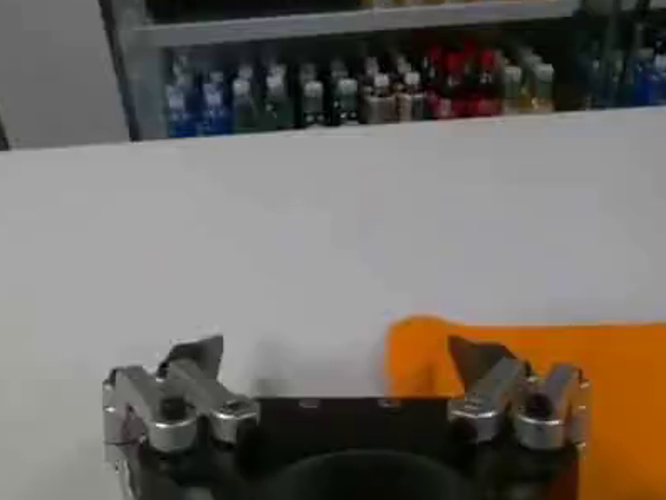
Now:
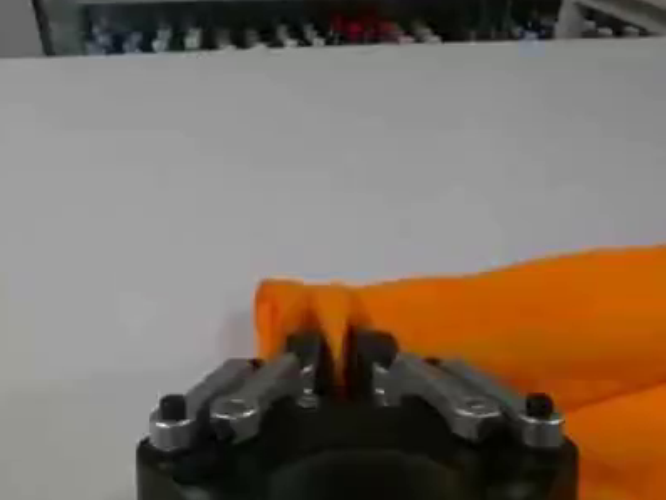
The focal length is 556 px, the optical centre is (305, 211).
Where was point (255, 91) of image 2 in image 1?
[357, 192]
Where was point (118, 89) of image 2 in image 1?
[183, 191]
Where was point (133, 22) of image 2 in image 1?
[214, 60]
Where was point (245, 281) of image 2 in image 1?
out of view
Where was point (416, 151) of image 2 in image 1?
[606, 313]
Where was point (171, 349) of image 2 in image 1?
out of view
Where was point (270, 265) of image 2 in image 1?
out of view
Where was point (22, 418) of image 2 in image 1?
out of view
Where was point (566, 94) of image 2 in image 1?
out of view
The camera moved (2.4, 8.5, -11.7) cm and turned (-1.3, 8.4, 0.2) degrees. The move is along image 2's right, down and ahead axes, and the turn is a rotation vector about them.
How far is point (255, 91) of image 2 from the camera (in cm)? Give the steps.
Same point in image 1: (357, 192)
Lens distortion: small
Without the rotation = (357, 192) rotated by (1.3, -8.4, -0.2) degrees = (275, 179)
Disparity in y = 179 - 91 = 88 px
Pixels from centre = 179 - 211 = -32 px
Depth = (focal length × move down - pixels from centre × move ahead) / disparity = (556 × 8.5 - (-32) × (-11.7)) / 88 = (4726 - 374.4) / 88 = 4351.6 / 88 = 49.5 cm
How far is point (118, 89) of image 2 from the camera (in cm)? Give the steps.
Same point in image 1: (183, 191)
Lens distortion: small
Without the rotation = (183, 191) rotated by (1.3, -8.4, -0.2) degrees = (94, 178)
Disparity in y = 178 - 89 = 89 px
Pixels from centre = 178 - 211 = -33 px
Depth = (focal length × move down - pixels from centre × move ahead) / disparity = (556 × 8.5 - (-33) × (-11.7)) / 89 = (4726 - 386.1) / 89 = 4339.9 / 89 = 48.8 cm
